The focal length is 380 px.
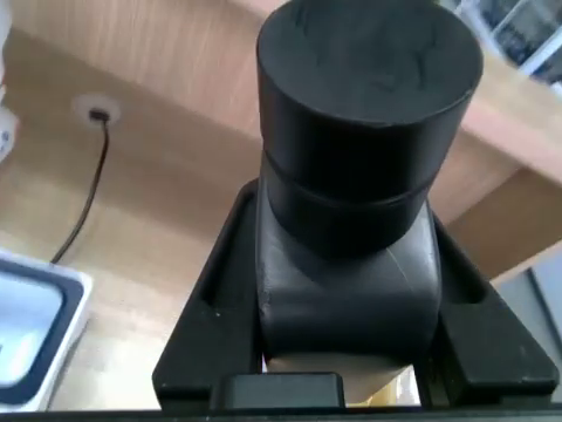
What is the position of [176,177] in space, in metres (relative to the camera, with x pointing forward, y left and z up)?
(0.509, 0.138, 0.044)

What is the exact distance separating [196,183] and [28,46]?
11.14 inches

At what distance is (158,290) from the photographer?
1.350ft

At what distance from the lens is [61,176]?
1.419 ft

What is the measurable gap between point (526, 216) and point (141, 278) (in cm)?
50.8

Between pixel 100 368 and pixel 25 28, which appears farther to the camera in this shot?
pixel 25 28

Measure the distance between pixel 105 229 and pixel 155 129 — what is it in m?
0.178

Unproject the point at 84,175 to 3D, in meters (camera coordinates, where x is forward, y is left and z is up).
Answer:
(0.447, 0.226, 0.041)

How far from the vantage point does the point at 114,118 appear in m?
0.516

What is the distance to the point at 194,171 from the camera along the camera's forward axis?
20.82 inches

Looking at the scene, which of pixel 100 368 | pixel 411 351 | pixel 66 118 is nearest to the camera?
pixel 411 351

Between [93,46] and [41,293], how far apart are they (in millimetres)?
357

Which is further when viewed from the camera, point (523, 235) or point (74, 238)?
point (523, 235)

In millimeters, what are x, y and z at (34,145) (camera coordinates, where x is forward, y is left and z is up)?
(437, 278, 73)

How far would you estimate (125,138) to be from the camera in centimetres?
50.6

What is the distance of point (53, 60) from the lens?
514 millimetres

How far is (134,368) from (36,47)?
1.437 feet

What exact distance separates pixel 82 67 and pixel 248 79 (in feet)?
0.763

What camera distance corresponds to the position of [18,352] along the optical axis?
271 millimetres

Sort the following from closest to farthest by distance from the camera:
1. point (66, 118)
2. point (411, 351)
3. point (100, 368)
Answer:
point (411, 351), point (100, 368), point (66, 118)

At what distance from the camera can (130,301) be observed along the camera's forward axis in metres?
0.390

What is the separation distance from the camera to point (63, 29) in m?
0.497
